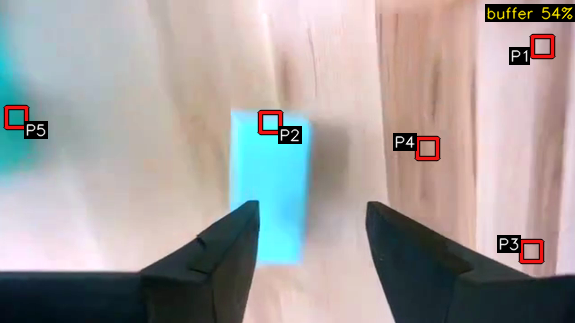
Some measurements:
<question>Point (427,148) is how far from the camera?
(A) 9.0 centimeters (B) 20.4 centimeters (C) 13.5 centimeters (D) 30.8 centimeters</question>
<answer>C</answer>
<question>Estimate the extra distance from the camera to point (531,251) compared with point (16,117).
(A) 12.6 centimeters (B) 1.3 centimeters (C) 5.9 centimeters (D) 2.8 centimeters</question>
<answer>D</answer>
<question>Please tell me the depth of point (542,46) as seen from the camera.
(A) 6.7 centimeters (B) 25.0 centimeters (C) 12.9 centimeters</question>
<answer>C</answer>
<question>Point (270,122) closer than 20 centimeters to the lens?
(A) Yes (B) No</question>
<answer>A</answer>
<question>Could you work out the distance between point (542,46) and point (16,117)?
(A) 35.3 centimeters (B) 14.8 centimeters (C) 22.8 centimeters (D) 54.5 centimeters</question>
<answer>C</answer>
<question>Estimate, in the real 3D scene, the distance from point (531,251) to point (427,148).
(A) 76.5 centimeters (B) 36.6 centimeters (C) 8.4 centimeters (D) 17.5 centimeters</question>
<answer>C</answer>
